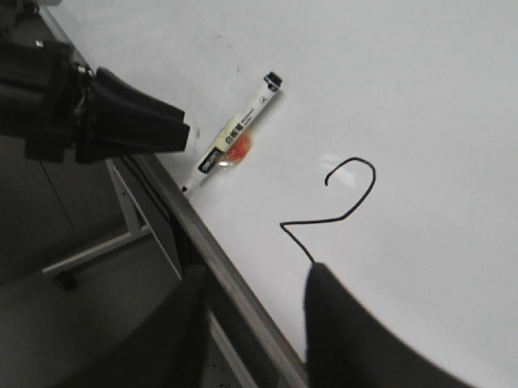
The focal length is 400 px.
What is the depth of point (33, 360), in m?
1.145
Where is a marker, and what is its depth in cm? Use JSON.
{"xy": [269, 86], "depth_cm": 31.8}
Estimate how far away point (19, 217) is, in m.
1.123
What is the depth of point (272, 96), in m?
0.327
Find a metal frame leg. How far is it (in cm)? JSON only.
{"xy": [137, 230], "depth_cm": 134.4}
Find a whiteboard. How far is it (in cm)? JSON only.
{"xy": [401, 85], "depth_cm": 27.4}
